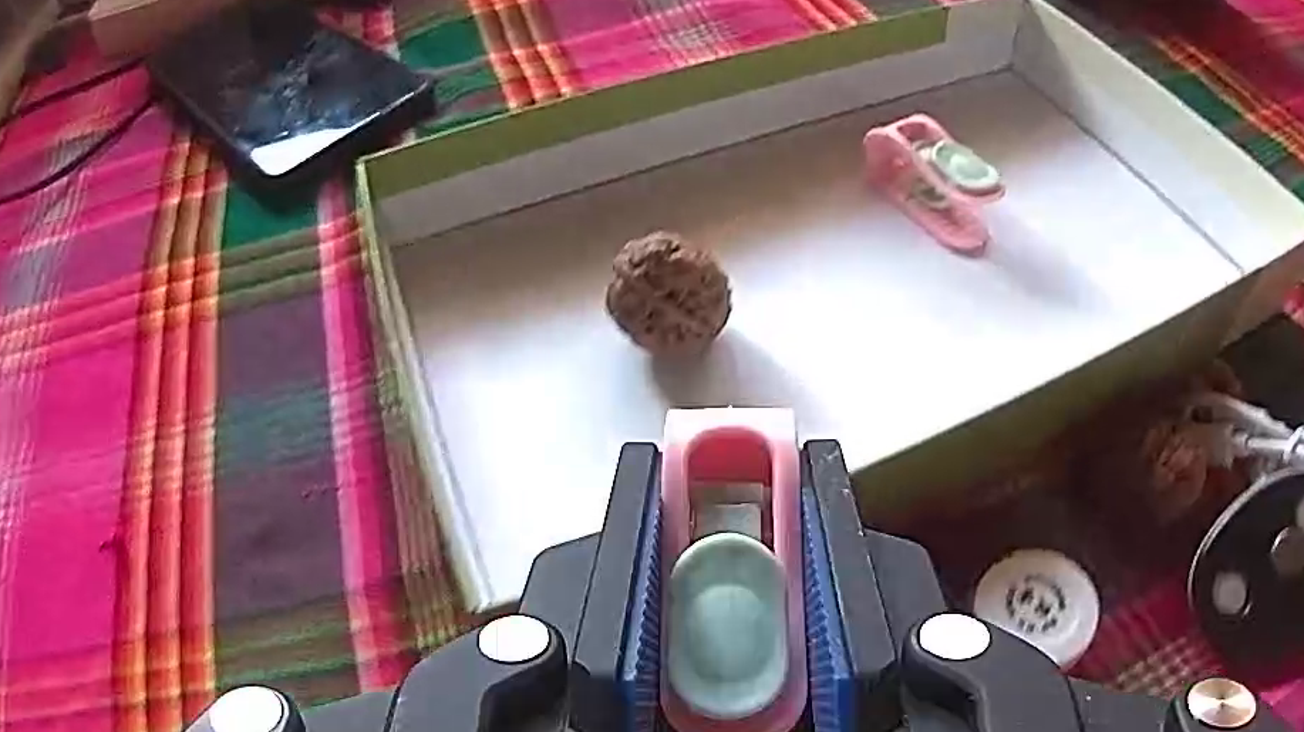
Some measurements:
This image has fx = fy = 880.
### Turn the image a quarter turn anticlockwise: which of the walnut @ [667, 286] or the white cap @ [1030, 594] is then nearer the left-hand edge?
The walnut.

### Is the pink clip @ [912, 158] closer to the left or right edge of the photo?
Right.

### From the viewpoint of someone looking back toward the camera, is the pink clip on their right or left?
Left.

### Keeping the white cap @ [1030, 594] visible while masking the walnut, from which side of the image should a card slide in: right or left?
Left.

### From the camera's view, does putting your hand on the right side of the walnut and pushing move the walnut toward the white cap @ [1030, 594]?
No.

